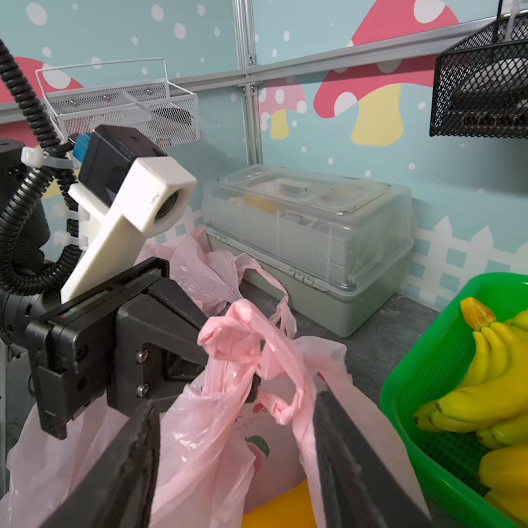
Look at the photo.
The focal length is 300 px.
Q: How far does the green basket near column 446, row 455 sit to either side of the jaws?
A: Right: 0.257 m
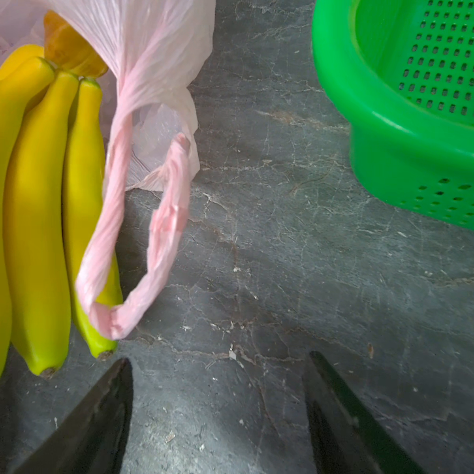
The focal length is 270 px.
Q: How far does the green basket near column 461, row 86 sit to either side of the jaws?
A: Right: 0.170 m
